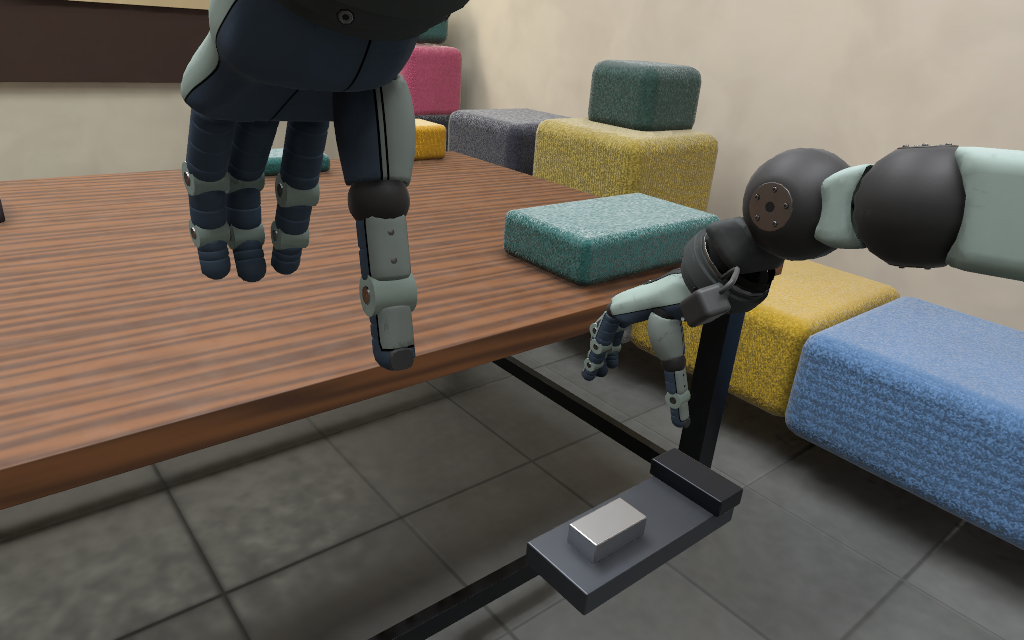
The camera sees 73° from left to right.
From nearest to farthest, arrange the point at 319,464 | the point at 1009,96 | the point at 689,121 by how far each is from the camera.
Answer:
1. the point at 319,464
2. the point at 1009,96
3. the point at 689,121

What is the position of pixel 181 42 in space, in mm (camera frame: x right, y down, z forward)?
(-2214, -1859, 4599)

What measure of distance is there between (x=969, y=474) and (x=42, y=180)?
254.8 centimetres

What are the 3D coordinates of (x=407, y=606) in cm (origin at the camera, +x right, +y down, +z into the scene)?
(-25.8, 70.6, 169.2)

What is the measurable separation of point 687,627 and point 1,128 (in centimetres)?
480.0

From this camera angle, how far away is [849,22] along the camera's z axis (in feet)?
9.00

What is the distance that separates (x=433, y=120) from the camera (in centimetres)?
445.4

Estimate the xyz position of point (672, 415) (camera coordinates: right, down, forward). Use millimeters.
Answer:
(124, 74, 531)

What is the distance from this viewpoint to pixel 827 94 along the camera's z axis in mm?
2866

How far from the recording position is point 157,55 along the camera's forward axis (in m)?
4.54

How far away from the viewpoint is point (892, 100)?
8.790 ft

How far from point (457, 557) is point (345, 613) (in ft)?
1.08

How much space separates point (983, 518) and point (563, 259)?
4.497ft

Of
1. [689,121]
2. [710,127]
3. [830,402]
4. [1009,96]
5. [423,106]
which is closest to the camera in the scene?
[830,402]

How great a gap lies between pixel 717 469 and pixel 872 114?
158.1 cm

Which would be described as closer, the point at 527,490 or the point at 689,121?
the point at 527,490

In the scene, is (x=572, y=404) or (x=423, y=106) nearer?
(x=572, y=404)

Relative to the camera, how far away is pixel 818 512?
7.038ft

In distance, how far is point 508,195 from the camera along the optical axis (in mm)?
2012

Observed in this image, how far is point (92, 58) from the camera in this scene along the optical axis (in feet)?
14.17

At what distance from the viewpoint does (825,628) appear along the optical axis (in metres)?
1.72

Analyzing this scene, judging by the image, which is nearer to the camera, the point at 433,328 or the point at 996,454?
the point at 433,328

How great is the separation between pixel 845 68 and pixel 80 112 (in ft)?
14.75
